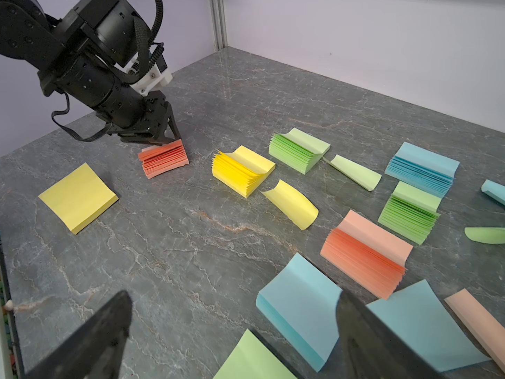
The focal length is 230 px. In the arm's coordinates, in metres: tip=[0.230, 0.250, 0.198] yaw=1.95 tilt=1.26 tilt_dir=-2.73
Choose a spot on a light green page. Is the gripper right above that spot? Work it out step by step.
Light green page: at (362, 175)
Spot straight below the gripper: (253, 376)
Gap right in the image: about 0.183 m
Gap up in the image: about 0.227 m
Image right, in the arm's axes = (cos(yaw), sin(yaw)) = (cos(1.95), sin(1.95)) = (-0.370, 0.929)
Image up, in the arm's axes = (-sin(yaw), cos(yaw)) = (-0.929, -0.370)
Move = gap right * image right + gap up * image up = 0.183 * (-0.370, 0.929) + 0.227 * (-0.929, -0.370) = (-0.279, 0.086) m
New position = tip + move = (0.230, 0.250) + (-0.279, 0.086) = (-0.049, 0.336) m
Length of the move = sqrt((-0.279)^2 + 0.086^2) = 0.292 m
Lined up (within 0.02 m)? 0.292 >= 0.02, so no
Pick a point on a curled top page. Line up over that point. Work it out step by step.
Curled top page: at (355, 225)
Spot straight below the gripper: (253, 376)
Gap right in the image: about 0.142 m
Gap up in the image: about 0.143 m
Image right, in the arm's axes = (cos(yaw), sin(yaw)) = (cos(1.95), sin(1.95)) = (-0.370, 0.929)
Image up, in the arm's axes = (-sin(yaw), cos(yaw)) = (-0.929, -0.370)
Move = gap right * image right + gap up * image up = 0.142 * (-0.370, 0.929) + 0.143 * (-0.929, -0.370) = (-0.185, 0.079) m
New position = tip + move = (0.230, 0.250) + (-0.185, 0.079) = (0.045, 0.329) m
Length of the move = sqrt((-0.185)^2 + 0.079^2) = 0.201 m
Lined up to begin with (within 0.02 m)? 0.201 >= 0.02, so no
